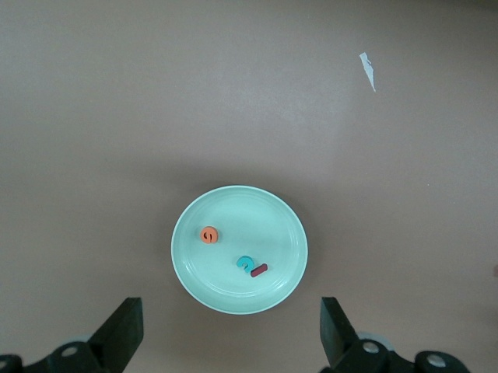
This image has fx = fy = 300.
breadth of the green plate: 20 centimeters
the green plate depth from viewpoint: 45 centimeters
